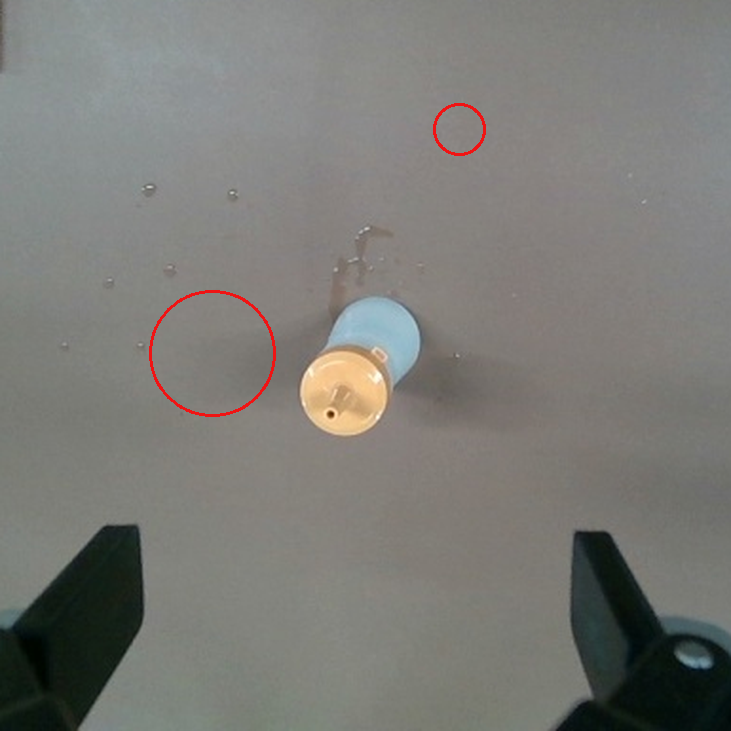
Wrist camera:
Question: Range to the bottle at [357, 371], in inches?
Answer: 17.3 in

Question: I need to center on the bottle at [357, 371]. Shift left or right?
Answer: Left

